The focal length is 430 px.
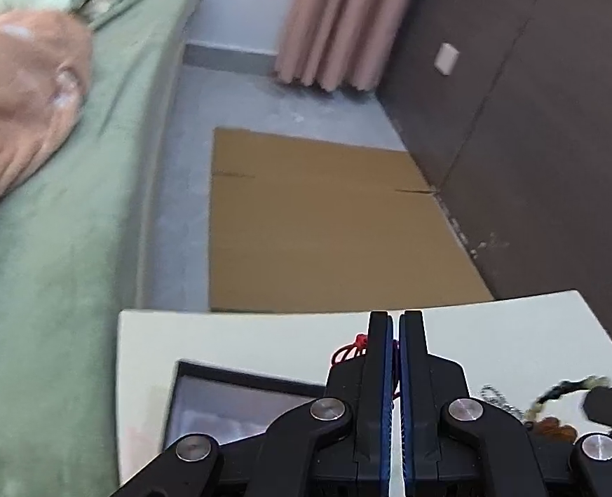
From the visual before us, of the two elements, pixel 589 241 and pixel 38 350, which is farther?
pixel 589 241

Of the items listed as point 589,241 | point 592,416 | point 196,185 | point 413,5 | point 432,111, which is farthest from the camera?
point 413,5

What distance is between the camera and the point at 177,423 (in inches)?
7.92

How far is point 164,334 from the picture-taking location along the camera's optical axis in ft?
0.904

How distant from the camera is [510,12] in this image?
36.54 inches

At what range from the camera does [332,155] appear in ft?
4.298

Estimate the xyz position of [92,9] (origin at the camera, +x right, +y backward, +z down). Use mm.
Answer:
(-396, -605, -394)

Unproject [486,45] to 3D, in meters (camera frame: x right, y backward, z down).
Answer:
(0.490, -1.034, -0.571)

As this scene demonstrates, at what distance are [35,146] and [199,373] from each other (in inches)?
11.61

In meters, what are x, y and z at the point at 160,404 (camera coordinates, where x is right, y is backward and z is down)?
(-0.091, -0.240, 0.094)

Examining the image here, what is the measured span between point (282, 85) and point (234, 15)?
0.340m

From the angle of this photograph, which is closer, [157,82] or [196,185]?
[157,82]

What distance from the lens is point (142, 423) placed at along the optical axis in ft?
0.749

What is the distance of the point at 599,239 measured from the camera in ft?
2.300

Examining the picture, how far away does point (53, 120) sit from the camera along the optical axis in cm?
37.9

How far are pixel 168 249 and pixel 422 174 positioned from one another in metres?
0.848

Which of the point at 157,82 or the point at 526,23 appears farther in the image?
the point at 526,23

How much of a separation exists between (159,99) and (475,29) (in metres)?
0.947

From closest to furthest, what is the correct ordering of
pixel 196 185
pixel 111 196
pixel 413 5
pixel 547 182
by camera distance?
pixel 111 196 → pixel 547 182 → pixel 196 185 → pixel 413 5

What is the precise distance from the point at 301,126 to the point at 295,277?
665mm

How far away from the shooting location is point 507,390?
29.9 cm

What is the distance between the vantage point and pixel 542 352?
0.332 m

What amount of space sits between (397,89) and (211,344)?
4.858ft
